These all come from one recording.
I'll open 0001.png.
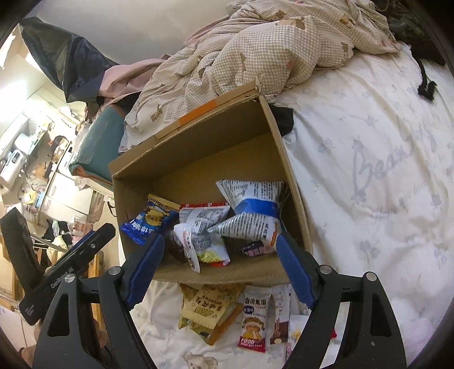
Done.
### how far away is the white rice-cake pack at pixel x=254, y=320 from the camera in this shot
186mm

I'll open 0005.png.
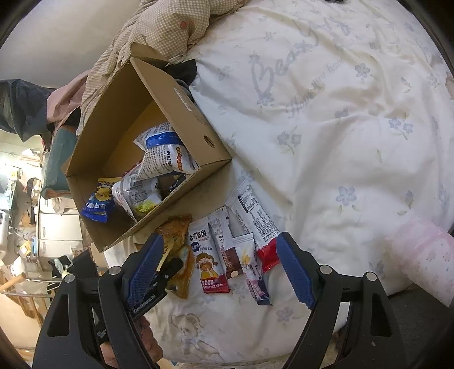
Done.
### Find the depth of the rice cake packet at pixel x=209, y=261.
212mm

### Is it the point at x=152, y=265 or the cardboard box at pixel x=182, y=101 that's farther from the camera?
The cardboard box at pixel x=182, y=101

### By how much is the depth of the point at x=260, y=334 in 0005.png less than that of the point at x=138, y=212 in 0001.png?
148mm

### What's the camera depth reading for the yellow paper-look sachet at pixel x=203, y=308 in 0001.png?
198mm

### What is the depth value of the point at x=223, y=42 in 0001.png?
401mm

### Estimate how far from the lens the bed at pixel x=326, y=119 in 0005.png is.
147mm

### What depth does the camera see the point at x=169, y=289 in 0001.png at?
289mm

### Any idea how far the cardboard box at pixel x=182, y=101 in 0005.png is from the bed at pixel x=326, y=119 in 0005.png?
177mm

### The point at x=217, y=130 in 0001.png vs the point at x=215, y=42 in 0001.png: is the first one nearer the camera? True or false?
True

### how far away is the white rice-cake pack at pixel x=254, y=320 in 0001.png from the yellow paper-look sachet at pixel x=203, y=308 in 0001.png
72mm

